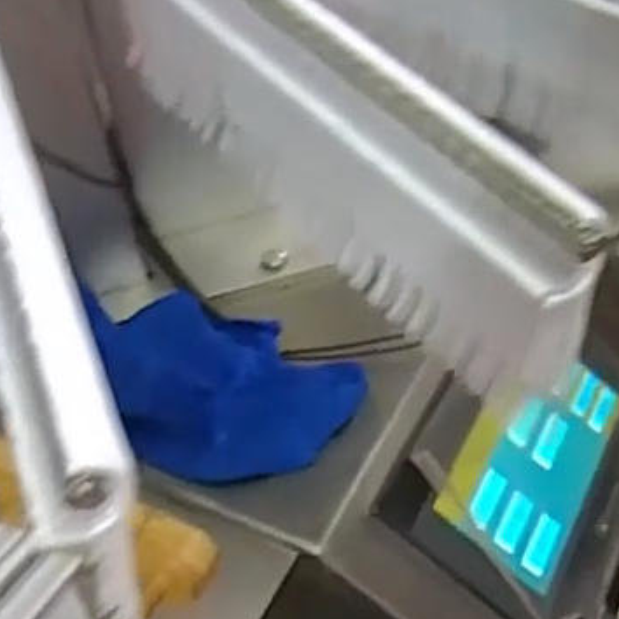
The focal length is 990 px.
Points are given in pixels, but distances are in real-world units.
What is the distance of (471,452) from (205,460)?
0.490ft

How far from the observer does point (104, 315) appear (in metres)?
0.568

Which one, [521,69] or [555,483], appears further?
[555,483]

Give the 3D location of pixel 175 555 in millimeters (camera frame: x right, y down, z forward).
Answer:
(-49, 90, 367)

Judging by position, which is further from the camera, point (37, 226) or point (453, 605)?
point (453, 605)

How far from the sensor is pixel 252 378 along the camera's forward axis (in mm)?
538

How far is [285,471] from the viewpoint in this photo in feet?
1.753

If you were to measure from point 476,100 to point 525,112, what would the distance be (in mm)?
18

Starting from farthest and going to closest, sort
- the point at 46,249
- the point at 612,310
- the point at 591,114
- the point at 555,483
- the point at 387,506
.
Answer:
1. the point at 612,310
2. the point at 555,483
3. the point at 387,506
4. the point at 591,114
5. the point at 46,249

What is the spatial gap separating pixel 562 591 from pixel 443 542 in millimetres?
84

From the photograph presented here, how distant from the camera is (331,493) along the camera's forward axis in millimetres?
534

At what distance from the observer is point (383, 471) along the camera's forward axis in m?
0.527

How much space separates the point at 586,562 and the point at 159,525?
0.303 metres

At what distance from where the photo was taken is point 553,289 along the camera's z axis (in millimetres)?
213

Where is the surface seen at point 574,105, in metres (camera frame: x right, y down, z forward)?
(0.086, -0.066, 0.318)

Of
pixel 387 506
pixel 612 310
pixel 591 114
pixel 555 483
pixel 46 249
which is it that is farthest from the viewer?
pixel 612 310

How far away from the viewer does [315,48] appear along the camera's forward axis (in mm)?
255

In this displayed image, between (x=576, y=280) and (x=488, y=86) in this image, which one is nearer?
(x=576, y=280)

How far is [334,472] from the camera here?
21.18 inches

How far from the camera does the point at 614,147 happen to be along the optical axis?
31.5cm

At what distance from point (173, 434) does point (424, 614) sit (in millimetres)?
164

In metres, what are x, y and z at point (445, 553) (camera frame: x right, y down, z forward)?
(0.074, 0.133, 0.533)
